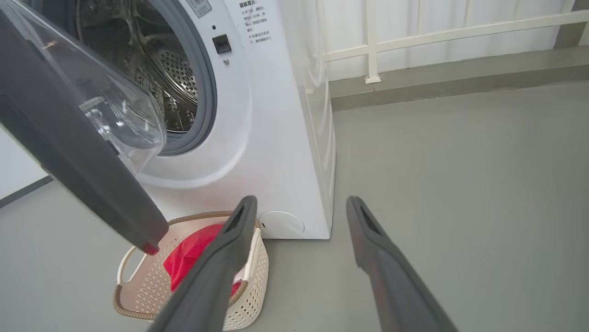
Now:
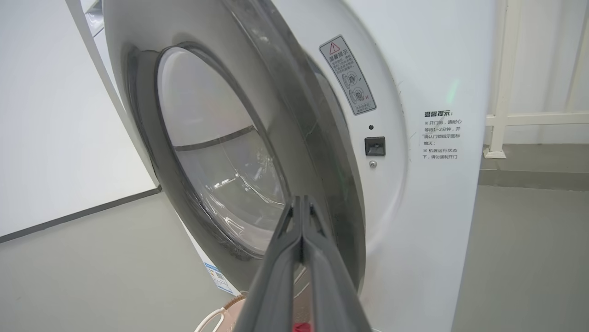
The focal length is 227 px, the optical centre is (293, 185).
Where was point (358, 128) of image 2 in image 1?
[205, 29]
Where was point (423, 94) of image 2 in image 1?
out of view
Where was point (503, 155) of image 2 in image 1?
[378, 79]
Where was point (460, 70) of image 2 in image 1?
out of view
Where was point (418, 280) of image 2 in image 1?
[282, 151]
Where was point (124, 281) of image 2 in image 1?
[42, 259]
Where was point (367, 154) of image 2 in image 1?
[218, 52]
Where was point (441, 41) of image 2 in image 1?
out of view
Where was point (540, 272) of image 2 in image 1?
[398, 157]
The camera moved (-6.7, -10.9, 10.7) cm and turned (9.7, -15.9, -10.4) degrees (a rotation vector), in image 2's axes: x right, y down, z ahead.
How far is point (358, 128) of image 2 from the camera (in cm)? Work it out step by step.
In image 1: (205, 29)
Lens distortion: small
Without the rotation = (205, 29) rotated by (-9.7, 15.9, 10.4) degrees = (298, 80)
Parallax in x = 298 - 358 = -60 px
Pixels from centre = 298 - 293 = 5 px
Depth = (focal length * move right - pixels from centre * move ahead) / parallax = (227 * (-6.7) - 5 * 10.7) / (-60) = (-1520.9 - 53.5) / (-60) = -1574.4 / (-60) = 26.2 cm
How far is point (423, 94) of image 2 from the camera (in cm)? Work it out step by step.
In image 1: out of view, so can't triangulate
Depth by eye ~ 19.7 cm
